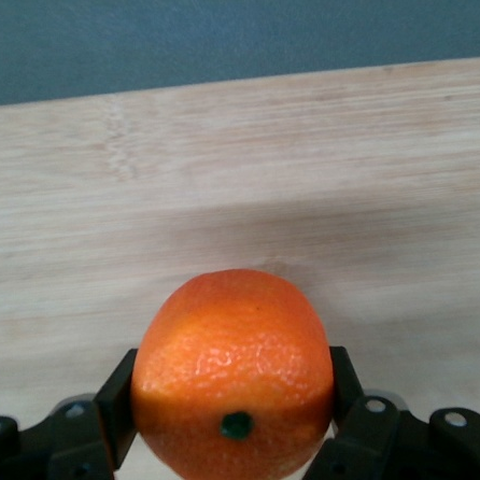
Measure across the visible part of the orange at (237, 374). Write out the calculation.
Physical size ≈ 6.1 cm
Endpoints: (133, 374), (332, 374)
Size in the image = 332 − 133 = 199 px
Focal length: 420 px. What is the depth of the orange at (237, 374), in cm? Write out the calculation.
Depth = focal length × physical size / size in the image = 420 × 6.1 / 199 = 12.9 cm
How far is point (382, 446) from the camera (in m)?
0.091
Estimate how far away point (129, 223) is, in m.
0.177
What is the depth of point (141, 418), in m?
0.126
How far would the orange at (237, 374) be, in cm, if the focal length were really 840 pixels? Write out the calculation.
Depth = focal length × physical size / size in the image = 840 × 6.1 / 199 = 25.7 cm
